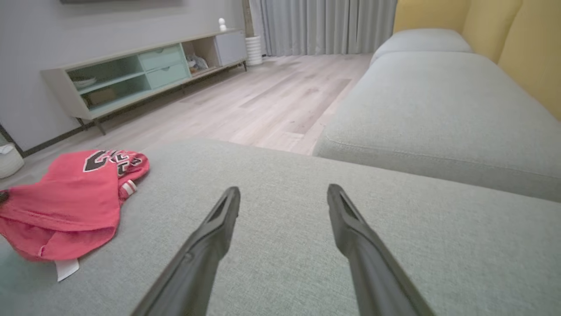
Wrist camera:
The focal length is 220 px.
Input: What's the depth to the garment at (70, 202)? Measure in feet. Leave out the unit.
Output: 1.1
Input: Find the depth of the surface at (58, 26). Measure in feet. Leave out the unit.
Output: 5.0
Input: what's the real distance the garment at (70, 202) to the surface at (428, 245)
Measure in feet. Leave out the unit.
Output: 1.6
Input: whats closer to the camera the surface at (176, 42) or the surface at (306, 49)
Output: surface at (176, 42)
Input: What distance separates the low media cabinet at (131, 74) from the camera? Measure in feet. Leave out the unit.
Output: 5.9
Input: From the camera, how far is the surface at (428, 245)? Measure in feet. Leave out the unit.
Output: 0.7
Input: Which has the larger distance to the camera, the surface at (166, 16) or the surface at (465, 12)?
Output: surface at (166, 16)
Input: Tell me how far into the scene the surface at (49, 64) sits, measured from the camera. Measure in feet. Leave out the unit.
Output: 5.0
